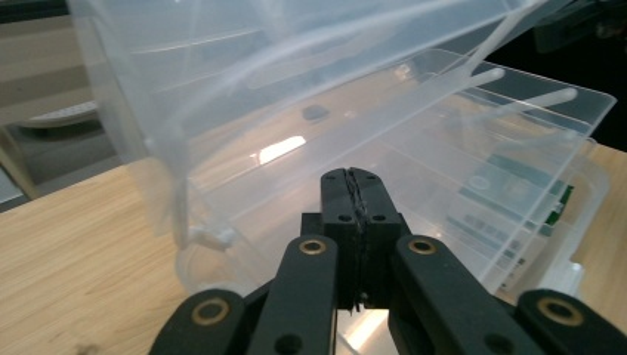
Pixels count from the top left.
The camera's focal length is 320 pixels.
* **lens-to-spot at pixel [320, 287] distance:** 2.4 inches
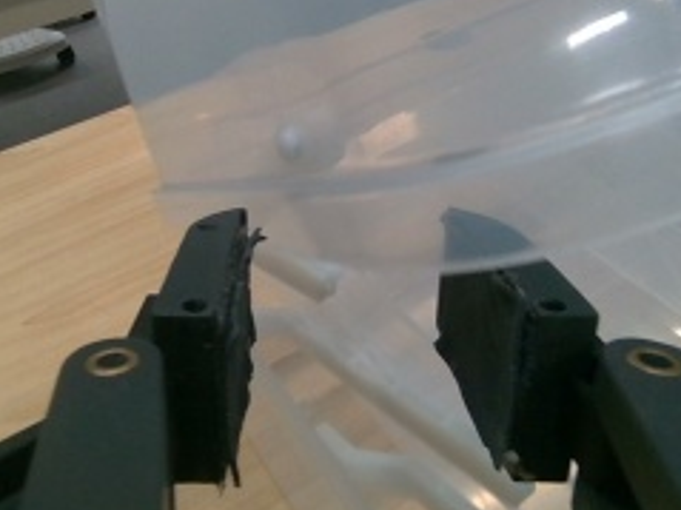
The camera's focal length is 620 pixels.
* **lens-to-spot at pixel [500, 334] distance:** 3.3 inches
